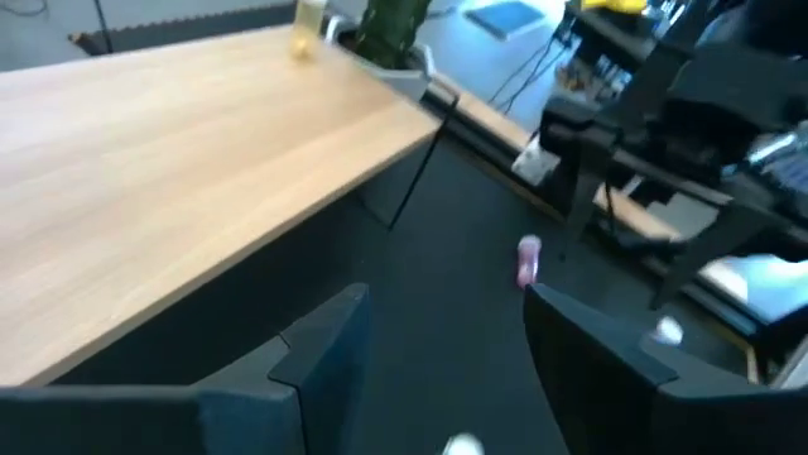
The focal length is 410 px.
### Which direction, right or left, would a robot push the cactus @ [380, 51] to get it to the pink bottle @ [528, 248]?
right

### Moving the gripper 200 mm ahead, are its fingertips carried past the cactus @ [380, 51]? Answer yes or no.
No.

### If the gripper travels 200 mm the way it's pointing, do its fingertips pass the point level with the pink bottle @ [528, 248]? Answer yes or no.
No.

